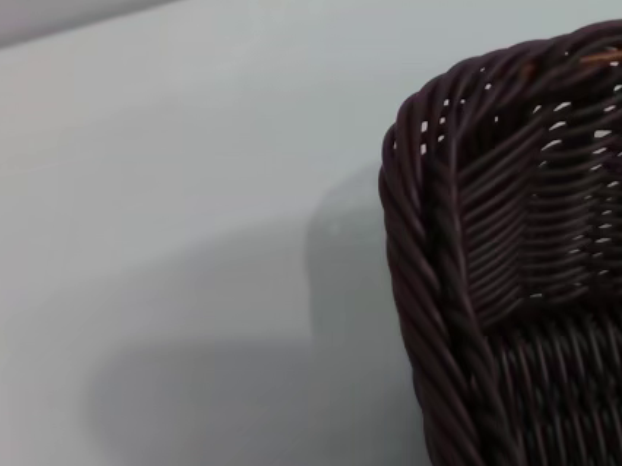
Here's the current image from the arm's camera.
Input: is the spot at (8, 142) more distant from the lens than the spot at (111, 421)
Output: Yes
Input: What's the depth to the spot at (354, 463)? (Unit: millimetres)
Output: ~294 mm
Input: Estimate how far from the lens the spot at (156, 395) is. (Unit: millimetres)
Output: ~307 mm
Input: How far off is the spot at (140, 199) from whoever took this picture? (Unit: millimetres)
Output: ~346 mm
